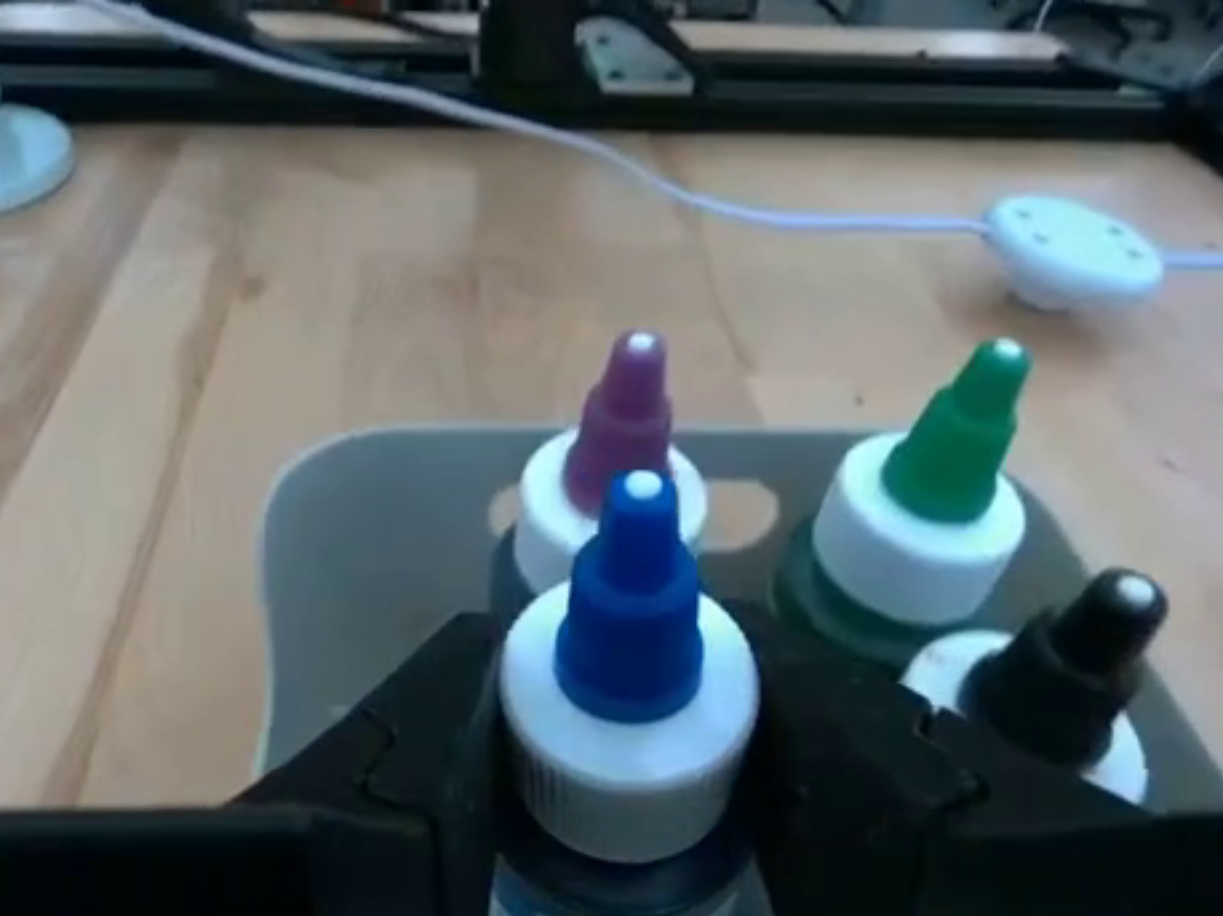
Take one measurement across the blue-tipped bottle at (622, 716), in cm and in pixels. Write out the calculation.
Physical span ≈ 2.4 cm
Endpoints: (507, 711), (755, 722)
Span in the image = √((755 − 507)² + (722 − 711)²) = 248 px
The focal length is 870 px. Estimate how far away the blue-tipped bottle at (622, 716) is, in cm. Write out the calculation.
Depth = focal length × physical span / span in the image = 870 × 2.4 / 248 = 8.4 cm
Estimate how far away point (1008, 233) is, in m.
0.34
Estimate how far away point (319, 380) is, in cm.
29.6
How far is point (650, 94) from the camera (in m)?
0.44
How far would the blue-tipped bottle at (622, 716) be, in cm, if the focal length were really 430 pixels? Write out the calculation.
Depth = focal length × physical span / span in the image = 430 × 2.4 / 248 = 4.2 cm
